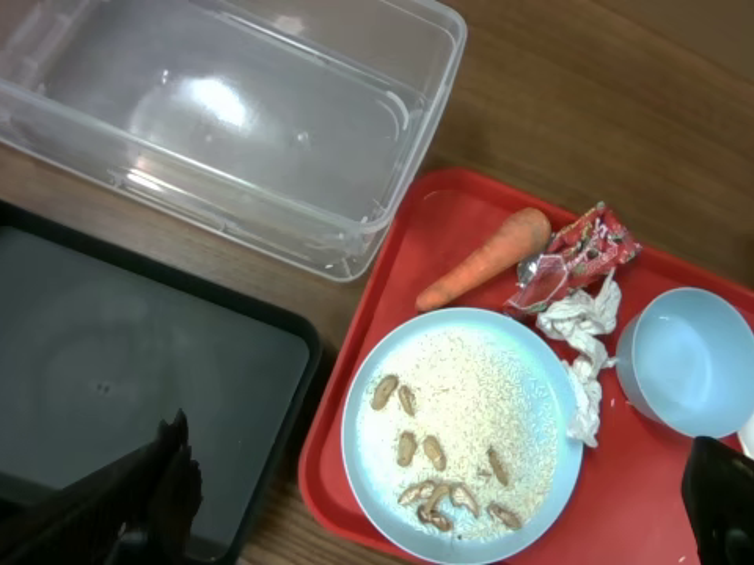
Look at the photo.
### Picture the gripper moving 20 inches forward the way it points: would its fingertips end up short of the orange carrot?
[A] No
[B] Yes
[A]

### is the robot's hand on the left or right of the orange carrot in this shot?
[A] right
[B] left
[B]

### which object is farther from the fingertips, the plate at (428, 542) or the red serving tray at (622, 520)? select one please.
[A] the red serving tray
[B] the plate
[A]

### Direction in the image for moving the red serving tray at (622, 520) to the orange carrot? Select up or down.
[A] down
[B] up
[B]

